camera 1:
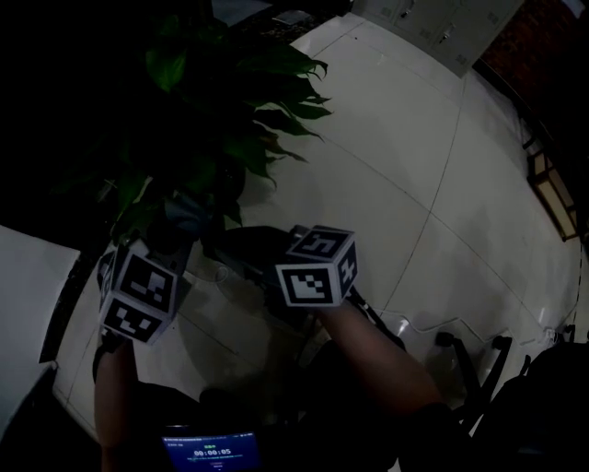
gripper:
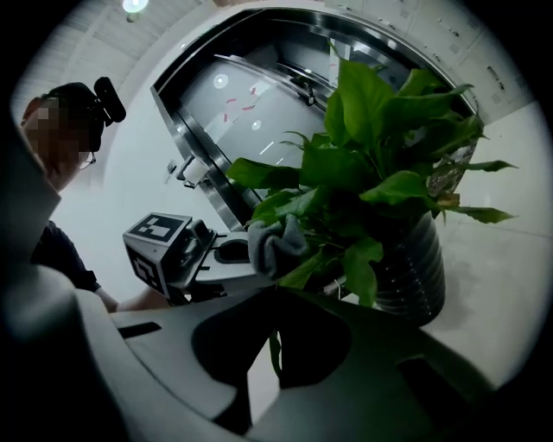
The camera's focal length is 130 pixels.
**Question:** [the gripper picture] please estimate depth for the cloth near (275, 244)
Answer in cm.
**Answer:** around 10.9cm

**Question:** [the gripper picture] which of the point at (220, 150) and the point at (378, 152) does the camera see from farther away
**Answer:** the point at (220, 150)

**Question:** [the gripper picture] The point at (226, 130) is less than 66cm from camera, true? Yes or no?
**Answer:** no

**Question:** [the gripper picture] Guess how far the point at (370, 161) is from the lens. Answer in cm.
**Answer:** around 21.3cm

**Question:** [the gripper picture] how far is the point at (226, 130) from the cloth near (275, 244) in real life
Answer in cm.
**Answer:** around 111.8cm

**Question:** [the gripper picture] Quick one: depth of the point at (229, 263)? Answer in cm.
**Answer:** around 13.0cm

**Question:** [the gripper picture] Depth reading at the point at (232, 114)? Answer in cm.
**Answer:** around 84.0cm

